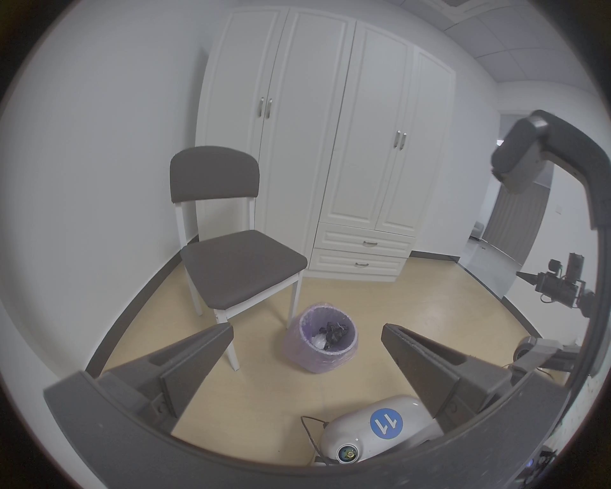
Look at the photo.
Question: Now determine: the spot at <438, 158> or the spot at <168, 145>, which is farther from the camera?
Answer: The spot at <438, 158>

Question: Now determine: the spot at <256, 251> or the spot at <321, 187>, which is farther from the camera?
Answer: The spot at <321, 187>

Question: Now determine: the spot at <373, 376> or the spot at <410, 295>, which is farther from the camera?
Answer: The spot at <410, 295>

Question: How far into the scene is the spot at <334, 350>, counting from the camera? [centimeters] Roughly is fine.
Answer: 59 cm

